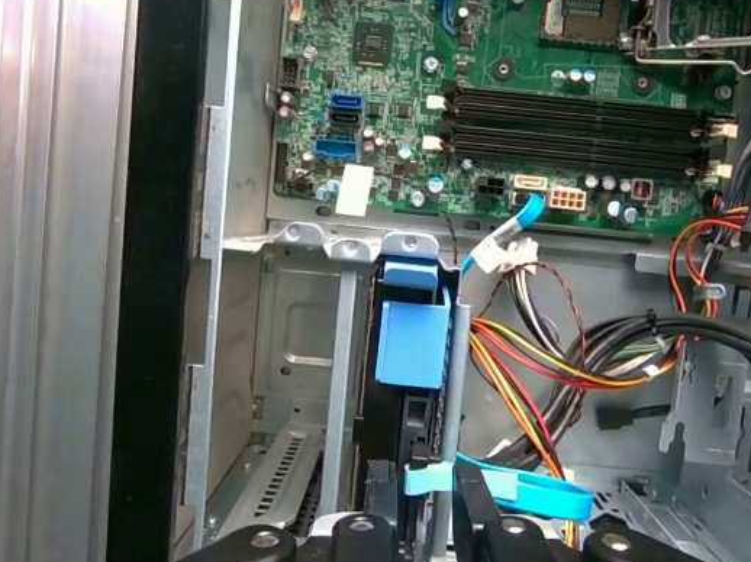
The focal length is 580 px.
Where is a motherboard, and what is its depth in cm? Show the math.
Position in the image: (482, 60)
Edges: (283, 46), (737, 77)
Size in the image = √((737 − 283)² + (77 − 46)²) = 455 px
Real size ≈ 24.3 cm
Distance = focal length × real size / size in the image = 580 × 24.3 / 455 = 31.0 cm
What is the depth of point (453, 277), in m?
0.187
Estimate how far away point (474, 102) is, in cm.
30.2
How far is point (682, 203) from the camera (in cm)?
30.9
